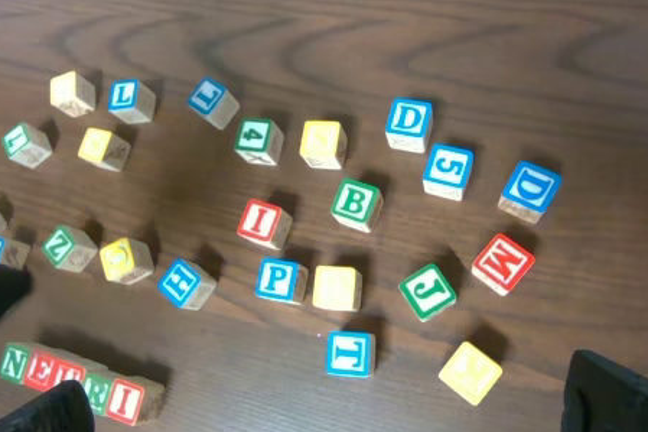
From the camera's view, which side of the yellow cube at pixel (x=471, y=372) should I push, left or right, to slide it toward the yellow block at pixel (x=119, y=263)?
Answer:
Right
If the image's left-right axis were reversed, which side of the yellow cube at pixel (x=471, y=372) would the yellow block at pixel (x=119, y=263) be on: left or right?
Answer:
Right
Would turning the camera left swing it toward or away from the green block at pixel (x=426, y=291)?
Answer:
Away from
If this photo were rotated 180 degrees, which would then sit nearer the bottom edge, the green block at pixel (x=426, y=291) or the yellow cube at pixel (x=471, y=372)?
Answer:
The green block
